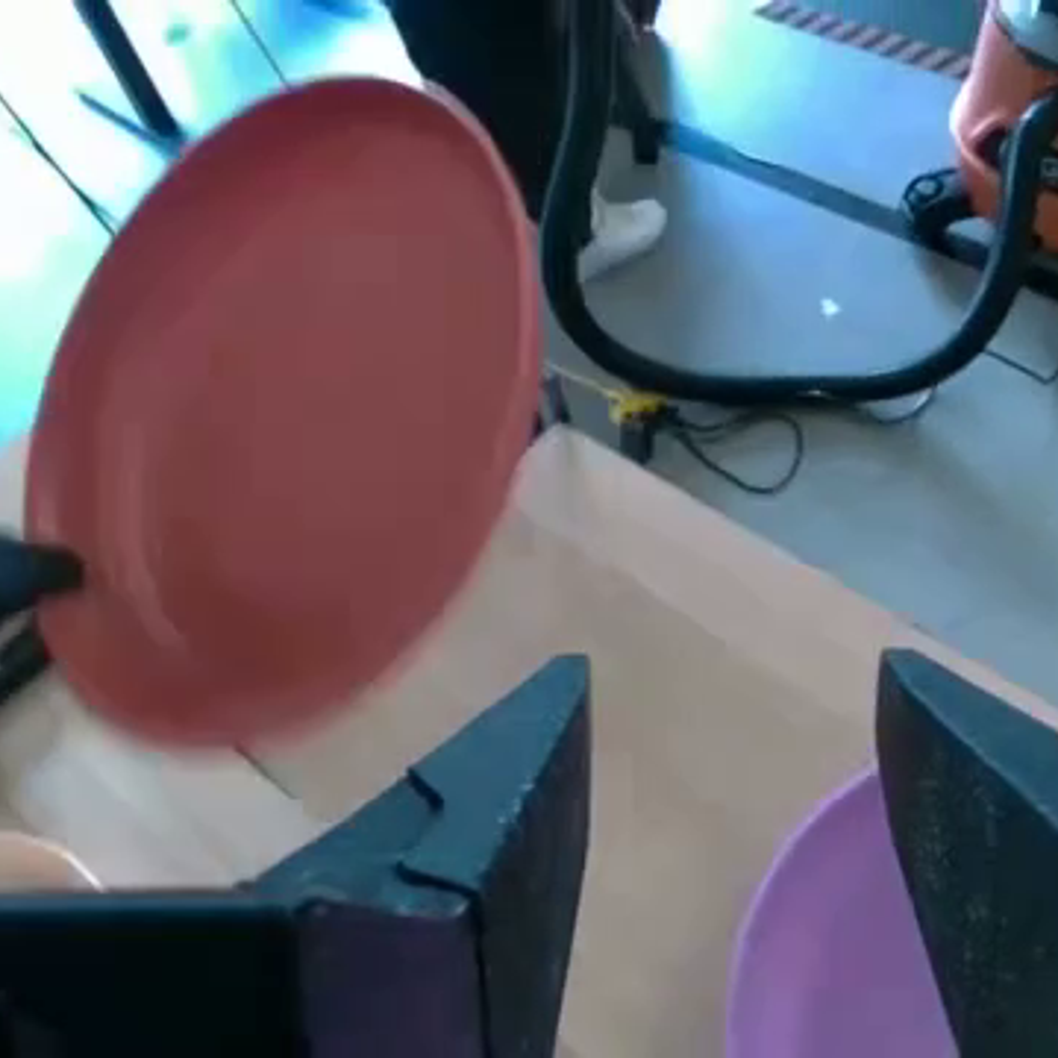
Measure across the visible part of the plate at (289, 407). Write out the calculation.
Physical span ≈ 19.5 cm
Edges: (130, 726), (441, 103)
Span in pixels = √((441 − 130)² + (726 − 103)²) = 696 px
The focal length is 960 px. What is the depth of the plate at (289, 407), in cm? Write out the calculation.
Distance from the camera = focal length × physical span / span in pixels = 960 × 19.5 / 696 = 26.9 cm
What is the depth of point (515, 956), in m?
0.067
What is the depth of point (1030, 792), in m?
0.071
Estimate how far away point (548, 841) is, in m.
0.077
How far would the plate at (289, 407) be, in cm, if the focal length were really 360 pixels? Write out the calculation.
Distance from the camera = focal length × physical span / span in pixels = 360 × 19.5 / 696 = 10.1 cm
